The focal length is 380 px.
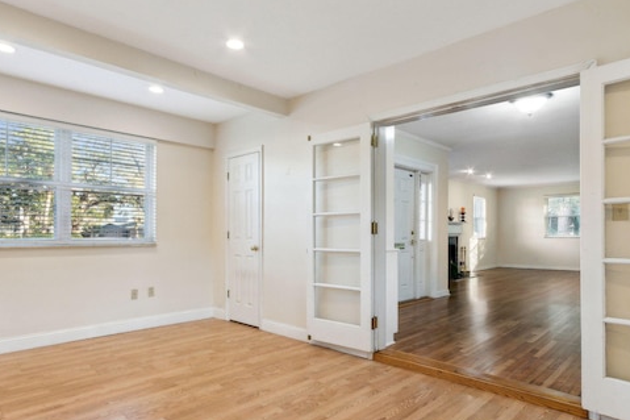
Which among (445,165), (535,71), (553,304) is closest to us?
(535,71)

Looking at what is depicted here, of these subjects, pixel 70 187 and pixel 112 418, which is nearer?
pixel 112 418

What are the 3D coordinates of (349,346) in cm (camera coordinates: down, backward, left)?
(132, -354, -32)

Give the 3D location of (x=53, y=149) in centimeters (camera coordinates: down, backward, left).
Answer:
(-64, -402, 280)

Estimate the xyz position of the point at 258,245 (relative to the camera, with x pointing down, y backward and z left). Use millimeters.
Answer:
(449, -4602, 699)

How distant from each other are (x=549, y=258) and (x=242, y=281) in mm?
10599

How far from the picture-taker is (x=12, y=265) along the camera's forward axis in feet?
11.9

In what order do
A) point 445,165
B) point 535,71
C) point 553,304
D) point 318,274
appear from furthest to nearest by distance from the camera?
point 445,165 → point 553,304 → point 318,274 → point 535,71

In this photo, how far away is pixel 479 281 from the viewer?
907 cm

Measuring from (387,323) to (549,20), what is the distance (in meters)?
2.73

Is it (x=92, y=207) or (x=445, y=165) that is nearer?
(x=92, y=207)

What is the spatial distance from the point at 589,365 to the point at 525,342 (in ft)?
5.60

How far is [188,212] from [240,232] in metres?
0.82

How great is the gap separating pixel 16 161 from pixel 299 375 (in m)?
3.50

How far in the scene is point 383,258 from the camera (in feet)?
12.0

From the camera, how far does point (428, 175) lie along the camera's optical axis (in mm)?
6872

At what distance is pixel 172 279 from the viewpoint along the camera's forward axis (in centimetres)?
487

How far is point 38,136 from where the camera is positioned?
3936 mm

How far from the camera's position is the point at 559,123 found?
5.50 m

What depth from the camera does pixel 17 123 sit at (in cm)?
379

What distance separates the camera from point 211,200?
17.6 ft

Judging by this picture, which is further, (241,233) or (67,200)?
(241,233)

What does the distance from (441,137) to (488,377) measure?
13.9 feet
